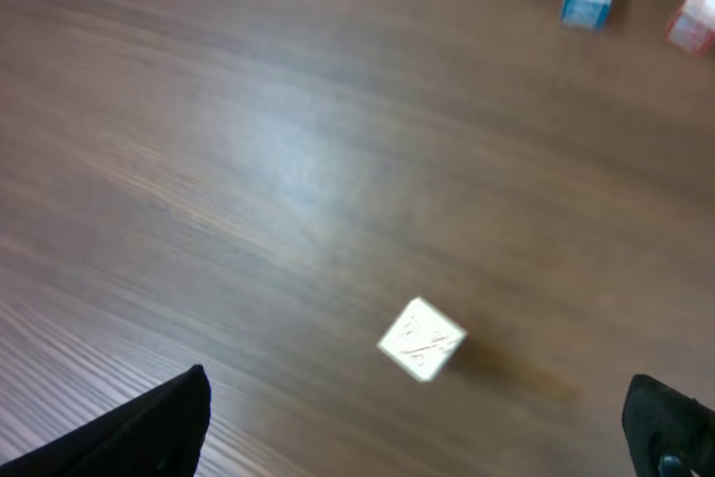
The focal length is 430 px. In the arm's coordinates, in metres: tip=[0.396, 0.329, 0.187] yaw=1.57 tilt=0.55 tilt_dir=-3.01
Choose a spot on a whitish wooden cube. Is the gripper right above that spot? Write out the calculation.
Whitish wooden cube: at (419, 343)
Where the gripper would land: (437, 335)
Gap right in the picture ≈ -0.009 m
Gap up in the picture ≈ -0.004 m
Picture right, in the arm's axes = (cos(yaw), sin(yaw)) = (cos(1.57), sin(1.57)) = (0.001, 1.000)
Picture up, in the arm's axes = (-sin(yaw), cos(yaw)) = (-1.000, 0.001)
Move = gap right × picture right + gap up × picture up = -0.009 × (0.001, 1.000) + (-0.004) × (-1.000, 0.001) = (0.004, -0.009) m
Goal = tip + move = (0.396, 0.329) + (0.004, -0.009) = (0.400, 0.320) m
Length of the move = √(0.004² + (-0.009)²) = 0.010 m
Lined up (within 0.02 m)? 0.010 < 0.02, so yes
